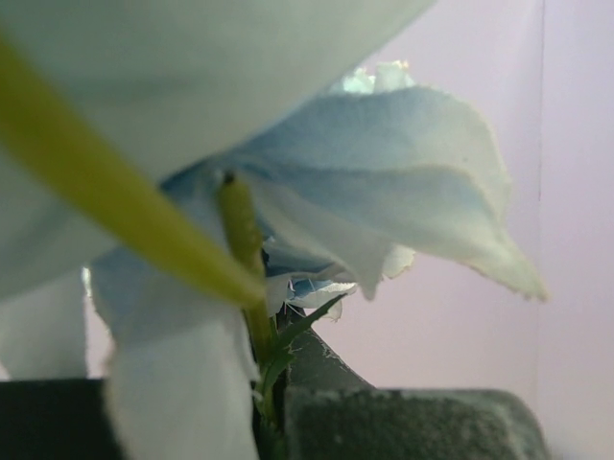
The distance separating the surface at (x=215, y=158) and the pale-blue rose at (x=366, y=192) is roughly 1 inch.
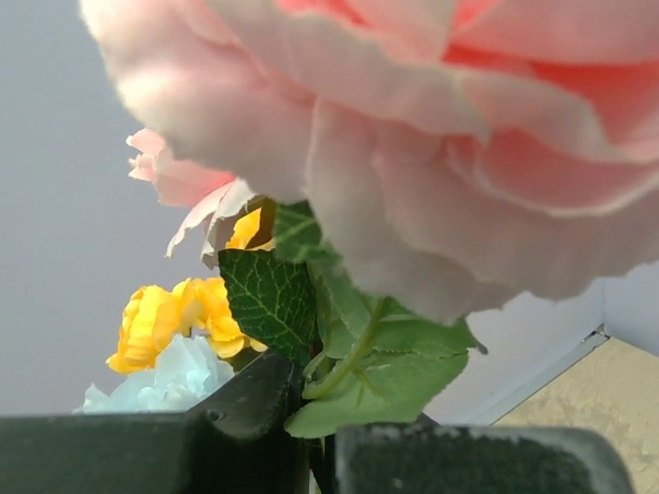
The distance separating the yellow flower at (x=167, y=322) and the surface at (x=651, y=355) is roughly 30 inches.
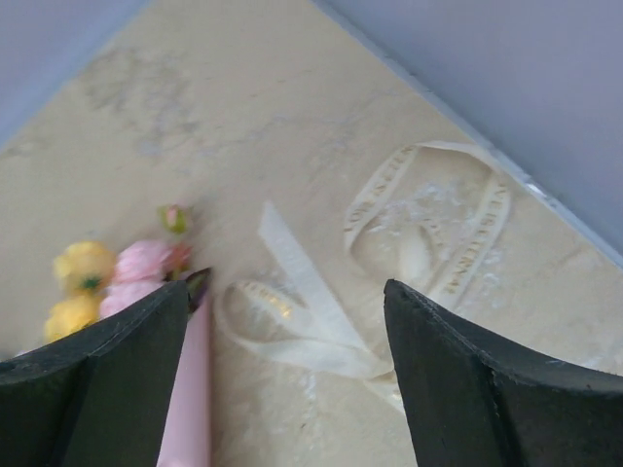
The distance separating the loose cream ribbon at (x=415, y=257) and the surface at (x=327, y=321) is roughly 4 inches.
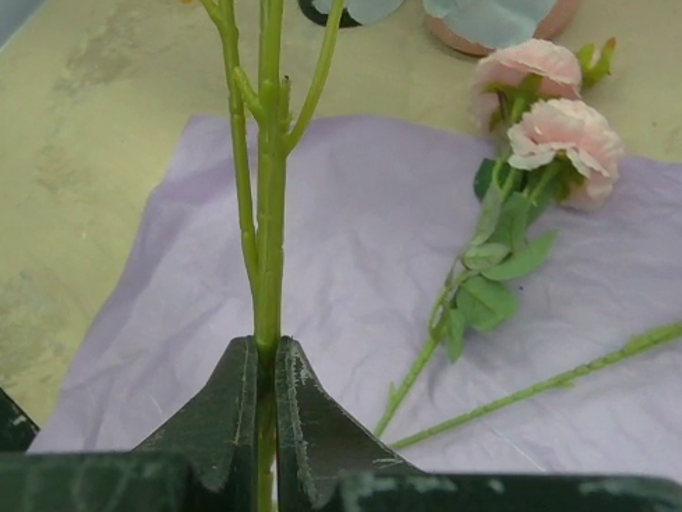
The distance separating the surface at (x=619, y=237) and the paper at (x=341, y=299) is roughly 8 inches.
